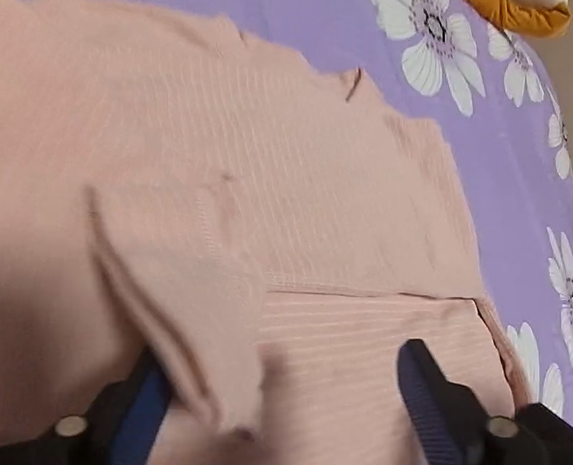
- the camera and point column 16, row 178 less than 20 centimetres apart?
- Yes
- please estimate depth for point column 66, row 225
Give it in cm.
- ~12.9 centimetres
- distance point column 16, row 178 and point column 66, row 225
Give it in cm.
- ~2.7 centimetres
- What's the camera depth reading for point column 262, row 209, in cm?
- ~19.3 centimetres
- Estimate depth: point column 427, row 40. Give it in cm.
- ~43.8 centimetres
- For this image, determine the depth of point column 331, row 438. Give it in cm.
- ~16.2 centimetres
